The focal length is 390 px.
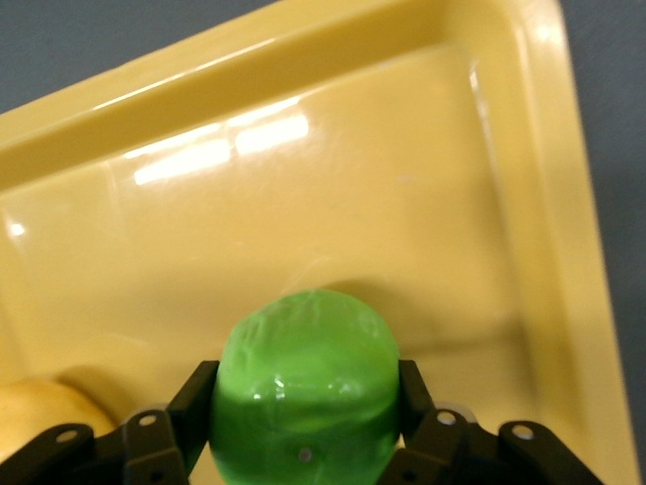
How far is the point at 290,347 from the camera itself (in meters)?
0.127

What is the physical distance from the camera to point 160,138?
179mm

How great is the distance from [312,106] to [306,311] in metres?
0.084

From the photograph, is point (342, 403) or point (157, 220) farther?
point (157, 220)

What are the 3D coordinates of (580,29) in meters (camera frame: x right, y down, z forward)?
(0.092, -0.077, 0.139)

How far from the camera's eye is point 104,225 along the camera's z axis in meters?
0.193

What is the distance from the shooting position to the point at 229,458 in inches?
4.80

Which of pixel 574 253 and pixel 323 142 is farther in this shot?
pixel 323 142

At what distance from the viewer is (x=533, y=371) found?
164 millimetres

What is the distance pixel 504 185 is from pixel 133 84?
14.8 cm

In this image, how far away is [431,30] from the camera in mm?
145

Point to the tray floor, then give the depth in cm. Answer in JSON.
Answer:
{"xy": [304, 202], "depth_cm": 16.9}

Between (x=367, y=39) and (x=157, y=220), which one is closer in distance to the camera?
(x=367, y=39)

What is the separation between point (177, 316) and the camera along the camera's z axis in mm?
195

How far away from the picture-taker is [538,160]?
13.2 centimetres

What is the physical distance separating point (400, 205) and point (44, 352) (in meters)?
0.209

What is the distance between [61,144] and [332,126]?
12.0 centimetres

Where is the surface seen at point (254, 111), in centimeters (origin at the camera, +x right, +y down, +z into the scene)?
(-3.1, -5.7, 16.8)

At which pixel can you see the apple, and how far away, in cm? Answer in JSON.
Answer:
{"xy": [306, 379], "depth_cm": 12.0}
